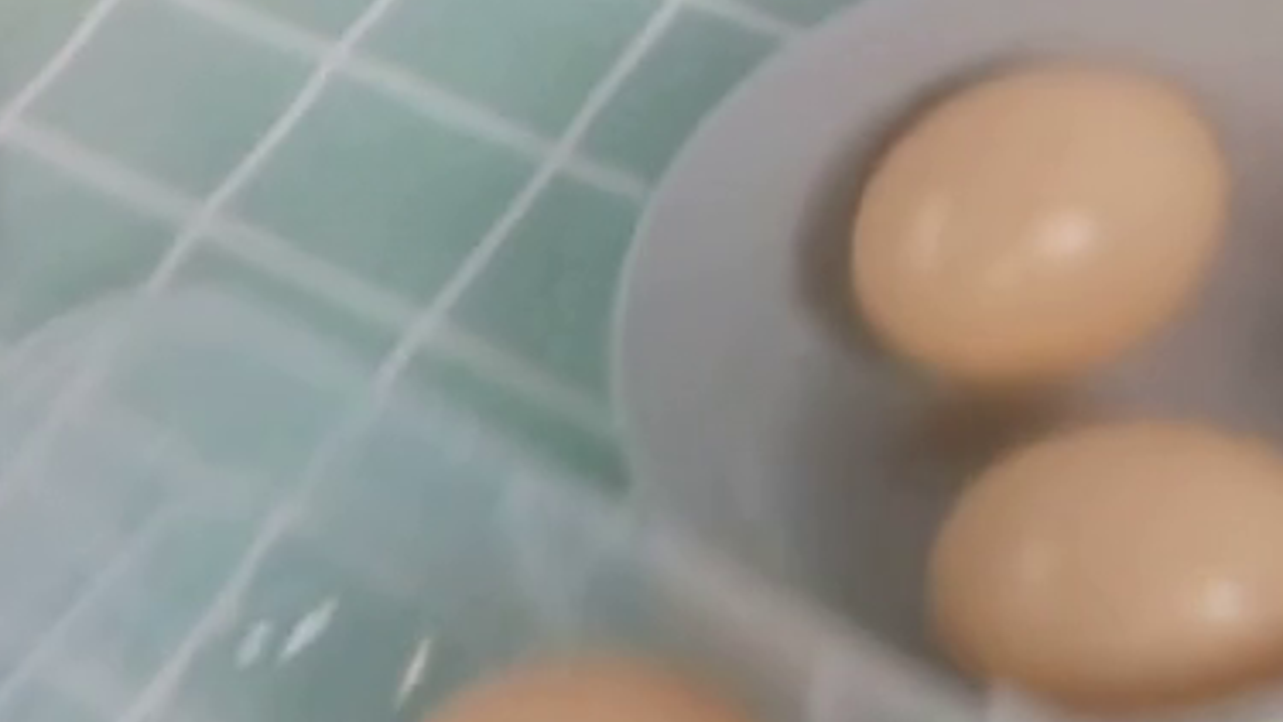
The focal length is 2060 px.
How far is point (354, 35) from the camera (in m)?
0.325
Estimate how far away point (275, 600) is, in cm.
28.8
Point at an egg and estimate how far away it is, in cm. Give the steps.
Pixel: (1041, 220)
Edges: (853, 225), (1223, 225)
Apparent size = 1223 − 853 = 370 px
Real size ≈ 4.7 cm
Depth = focal length × real size / apparent size = 2060 × 4.7 / 370 = 26.2 cm
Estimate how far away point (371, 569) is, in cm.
28.6
